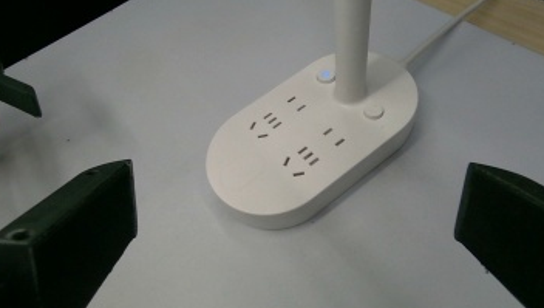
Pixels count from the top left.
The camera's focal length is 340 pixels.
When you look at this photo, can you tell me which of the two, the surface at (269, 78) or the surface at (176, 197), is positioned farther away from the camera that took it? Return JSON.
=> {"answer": "surface at (269, 78)"}
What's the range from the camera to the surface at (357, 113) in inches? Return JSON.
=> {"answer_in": 10.0}
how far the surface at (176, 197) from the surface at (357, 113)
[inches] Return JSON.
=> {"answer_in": 6.3}
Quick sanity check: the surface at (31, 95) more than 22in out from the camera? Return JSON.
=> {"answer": false}
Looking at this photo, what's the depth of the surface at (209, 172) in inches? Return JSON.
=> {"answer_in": 9.8}
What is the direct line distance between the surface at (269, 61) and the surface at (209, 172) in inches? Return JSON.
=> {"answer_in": 6.0}
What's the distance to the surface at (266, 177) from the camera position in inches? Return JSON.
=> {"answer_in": 9.4}
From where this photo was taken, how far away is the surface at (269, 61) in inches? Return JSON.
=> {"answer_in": 13.6}
